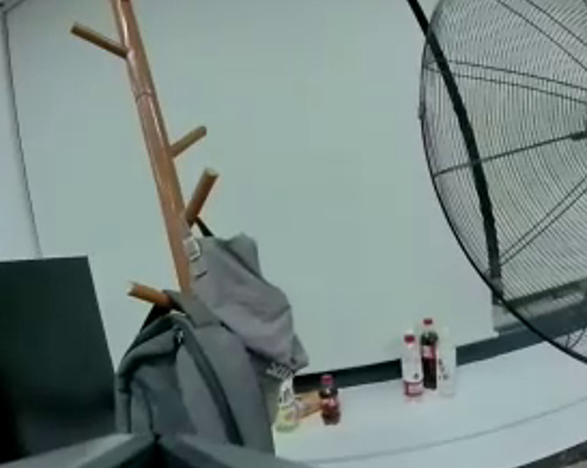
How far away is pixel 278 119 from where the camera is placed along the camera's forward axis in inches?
45.43

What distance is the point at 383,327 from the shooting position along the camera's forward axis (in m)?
1.152

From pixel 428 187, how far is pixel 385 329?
49.3 centimetres

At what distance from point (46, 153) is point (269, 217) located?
3.316 feet

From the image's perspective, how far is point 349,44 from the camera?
3.822ft

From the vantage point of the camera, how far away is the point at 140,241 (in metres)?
1.135

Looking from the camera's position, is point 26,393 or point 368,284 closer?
point 26,393

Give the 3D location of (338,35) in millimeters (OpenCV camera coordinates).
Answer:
(201, -709, 1165)

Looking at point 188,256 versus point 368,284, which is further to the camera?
point 368,284

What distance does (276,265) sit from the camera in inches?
45.01

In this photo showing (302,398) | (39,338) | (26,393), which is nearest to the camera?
(26,393)

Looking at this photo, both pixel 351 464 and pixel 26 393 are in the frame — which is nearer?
pixel 26 393

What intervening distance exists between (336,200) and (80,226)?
3.254 ft

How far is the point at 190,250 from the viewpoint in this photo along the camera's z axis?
0.383 meters

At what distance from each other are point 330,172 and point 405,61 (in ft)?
1.629

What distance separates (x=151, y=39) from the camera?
1155mm

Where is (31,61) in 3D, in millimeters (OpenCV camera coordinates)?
(-1144, -901, 1133)

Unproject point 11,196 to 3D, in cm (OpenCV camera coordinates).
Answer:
(-115.4, -20.6, 102.8)

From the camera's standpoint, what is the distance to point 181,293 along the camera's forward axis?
36.5 centimetres

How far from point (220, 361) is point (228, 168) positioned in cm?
93.9

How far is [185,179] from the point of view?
1.143 metres

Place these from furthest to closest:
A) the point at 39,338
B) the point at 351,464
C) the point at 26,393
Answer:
the point at 351,464
the point at 39,338
the point at 26,393

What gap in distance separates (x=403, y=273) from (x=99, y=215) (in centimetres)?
114.3
